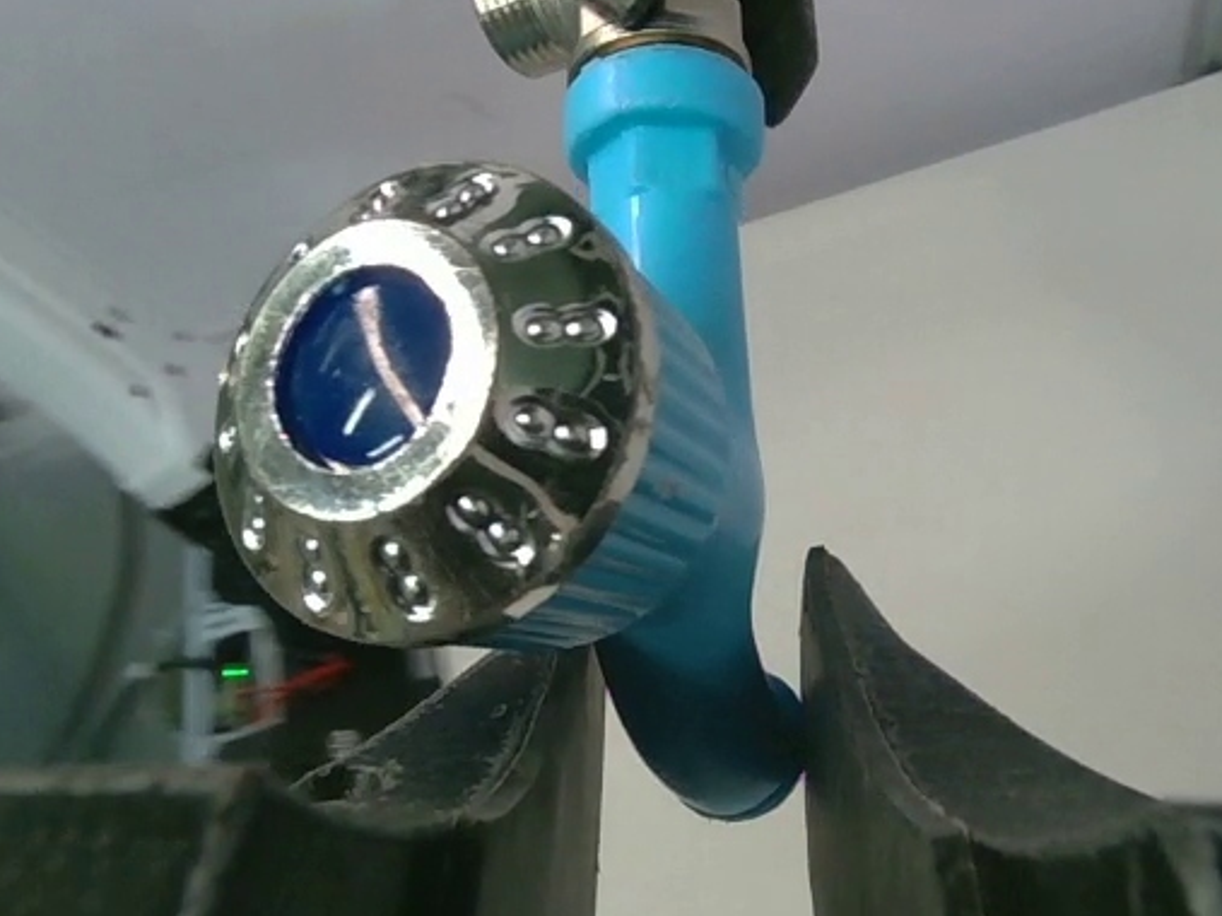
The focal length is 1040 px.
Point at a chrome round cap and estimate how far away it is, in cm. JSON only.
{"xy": [468, 505], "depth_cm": 8.1}
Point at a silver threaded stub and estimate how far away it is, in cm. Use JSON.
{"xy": [524, 6], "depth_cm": 14.4}
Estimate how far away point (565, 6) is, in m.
0.14
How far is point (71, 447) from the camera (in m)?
0.70
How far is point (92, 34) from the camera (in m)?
0.62
